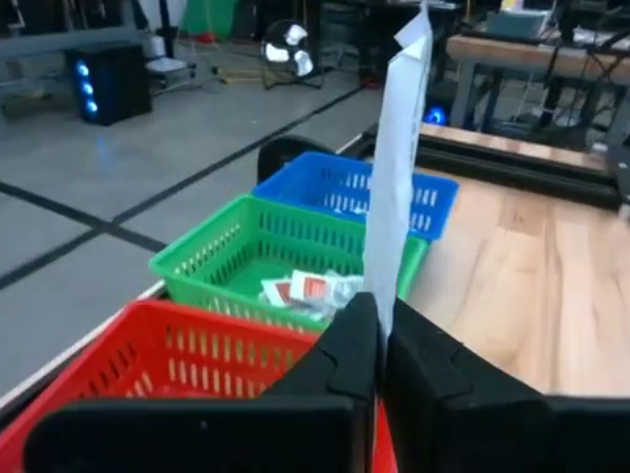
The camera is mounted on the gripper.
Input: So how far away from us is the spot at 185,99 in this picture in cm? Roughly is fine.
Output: 376
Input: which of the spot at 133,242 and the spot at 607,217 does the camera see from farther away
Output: spot at 133,242
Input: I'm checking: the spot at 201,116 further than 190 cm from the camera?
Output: yes
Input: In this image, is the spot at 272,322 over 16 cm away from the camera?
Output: yes
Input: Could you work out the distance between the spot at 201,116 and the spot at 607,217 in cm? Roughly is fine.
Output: 331
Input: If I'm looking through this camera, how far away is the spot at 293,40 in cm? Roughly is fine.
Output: 378
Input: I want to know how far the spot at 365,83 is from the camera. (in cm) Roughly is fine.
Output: 411
